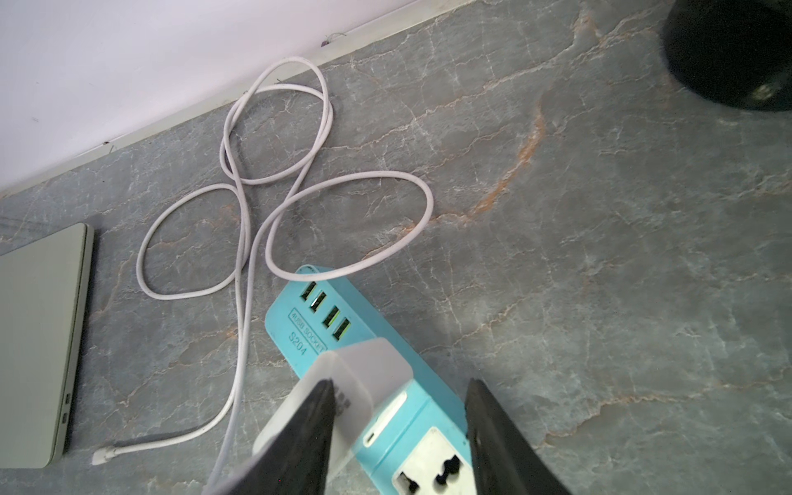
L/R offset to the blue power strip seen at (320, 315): 4 centimeters to the left
